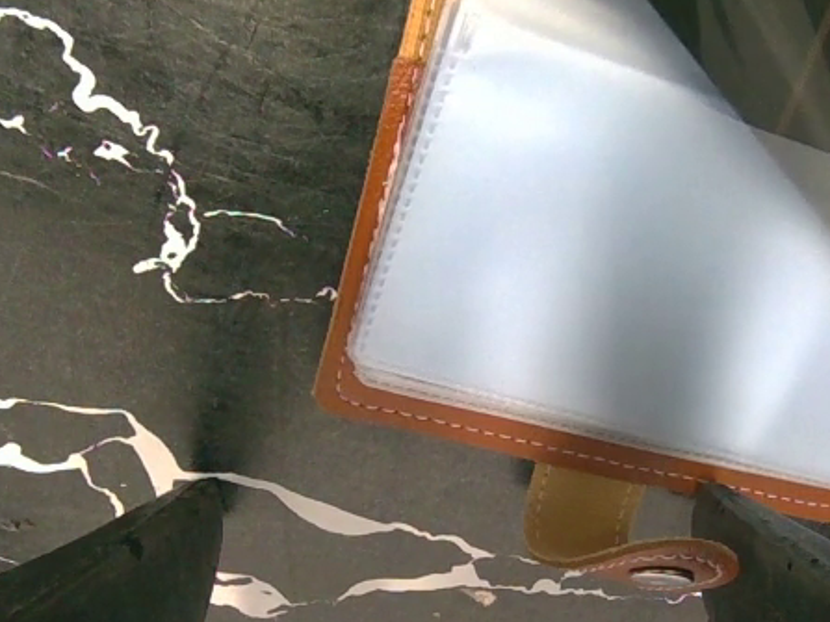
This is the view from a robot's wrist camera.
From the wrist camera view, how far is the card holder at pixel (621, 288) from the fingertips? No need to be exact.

about 53mm

